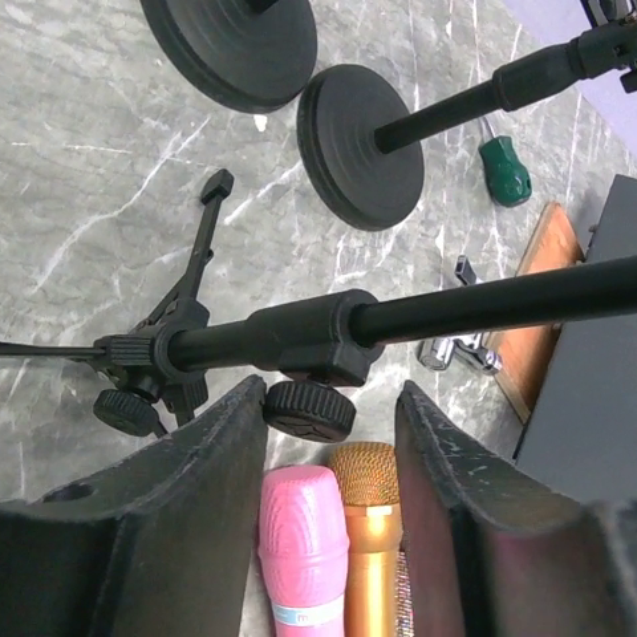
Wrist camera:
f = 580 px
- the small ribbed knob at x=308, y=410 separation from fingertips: 0.6 in.
